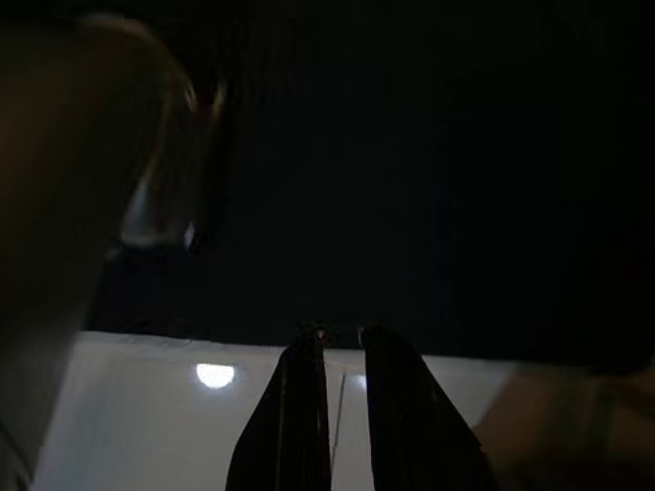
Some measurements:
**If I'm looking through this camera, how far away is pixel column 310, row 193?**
56.0 cm

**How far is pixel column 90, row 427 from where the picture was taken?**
61.7 cm

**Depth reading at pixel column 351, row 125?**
54.6 cm

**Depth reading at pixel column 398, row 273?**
59.1 cm

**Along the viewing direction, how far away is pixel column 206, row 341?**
60.1 cm

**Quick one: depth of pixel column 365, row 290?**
59.3 cm

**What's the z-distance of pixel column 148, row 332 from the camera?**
59.6 cm

